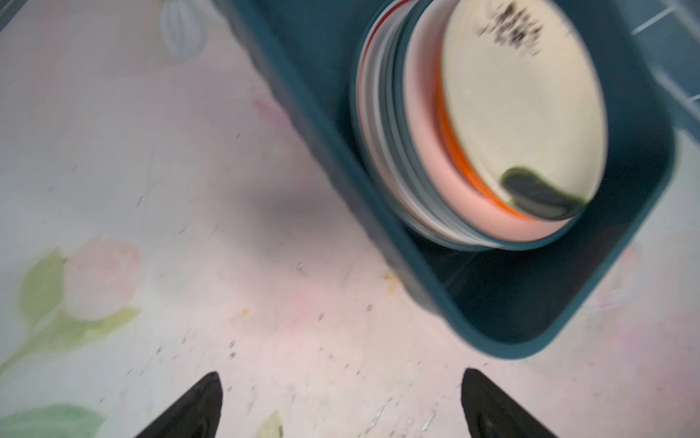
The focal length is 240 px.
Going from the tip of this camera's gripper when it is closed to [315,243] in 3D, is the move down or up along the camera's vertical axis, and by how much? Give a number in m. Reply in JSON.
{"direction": "up", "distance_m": 0.048}

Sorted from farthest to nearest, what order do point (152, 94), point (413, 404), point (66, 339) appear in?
point (413, 404) > point (152, 94) > point (66, 339)

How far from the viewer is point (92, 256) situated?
149 millimetres

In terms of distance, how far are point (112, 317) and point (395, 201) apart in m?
0.191

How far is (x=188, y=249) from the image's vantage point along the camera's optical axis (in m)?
0.162

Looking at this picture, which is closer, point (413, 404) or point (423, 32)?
point (423, 32)

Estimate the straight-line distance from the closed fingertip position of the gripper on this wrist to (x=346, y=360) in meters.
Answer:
0.091

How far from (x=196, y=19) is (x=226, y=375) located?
23.4 centimetres

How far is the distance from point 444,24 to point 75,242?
0.266 m

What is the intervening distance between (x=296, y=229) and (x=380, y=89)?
107 mm

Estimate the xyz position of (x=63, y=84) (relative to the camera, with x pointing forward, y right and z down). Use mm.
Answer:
(155, -174, -92)

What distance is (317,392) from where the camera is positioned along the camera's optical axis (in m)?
0.172

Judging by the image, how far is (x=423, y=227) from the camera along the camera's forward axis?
174mm

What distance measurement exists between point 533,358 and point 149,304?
31.1 centimetres

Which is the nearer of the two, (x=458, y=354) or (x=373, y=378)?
(x=373, y=378)

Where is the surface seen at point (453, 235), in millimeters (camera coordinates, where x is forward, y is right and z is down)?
(170, 79, -3)

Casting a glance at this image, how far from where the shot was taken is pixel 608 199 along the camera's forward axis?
0.197 m

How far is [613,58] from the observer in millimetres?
197

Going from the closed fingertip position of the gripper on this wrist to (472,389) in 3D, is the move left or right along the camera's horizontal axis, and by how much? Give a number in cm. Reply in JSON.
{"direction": "right", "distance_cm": 4.6}

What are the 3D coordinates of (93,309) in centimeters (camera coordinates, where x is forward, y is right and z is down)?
(14.6, -14.8, 3.8)

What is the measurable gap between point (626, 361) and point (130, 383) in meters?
0.439

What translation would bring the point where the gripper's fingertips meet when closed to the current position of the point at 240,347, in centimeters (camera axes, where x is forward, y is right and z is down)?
(6.9, -6.6, 1.6)

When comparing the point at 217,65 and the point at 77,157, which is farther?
the point at 217,65

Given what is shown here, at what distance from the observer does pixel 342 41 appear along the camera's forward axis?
20.3 centimetres

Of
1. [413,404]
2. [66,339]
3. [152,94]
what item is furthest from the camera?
[413,404]

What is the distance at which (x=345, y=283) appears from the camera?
185mm

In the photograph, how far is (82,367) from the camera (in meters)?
0.142
